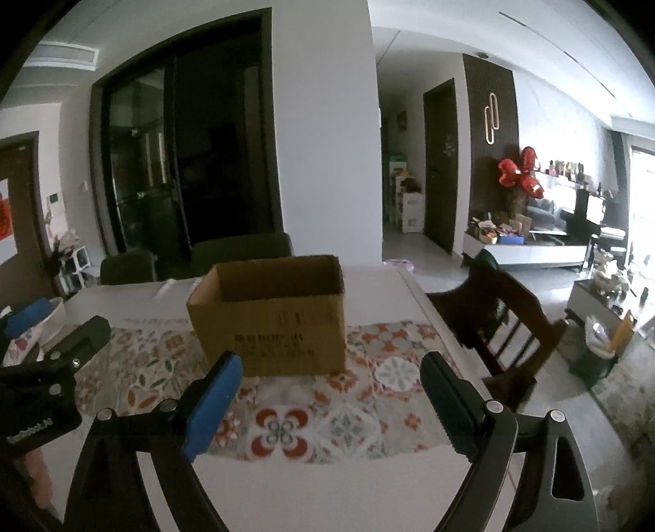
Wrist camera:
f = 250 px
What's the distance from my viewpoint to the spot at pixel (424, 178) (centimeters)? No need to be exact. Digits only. 319
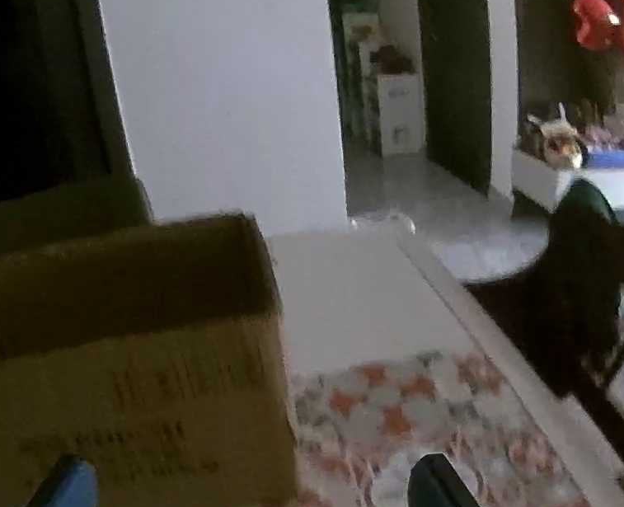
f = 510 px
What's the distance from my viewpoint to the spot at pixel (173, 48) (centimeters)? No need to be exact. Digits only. 124
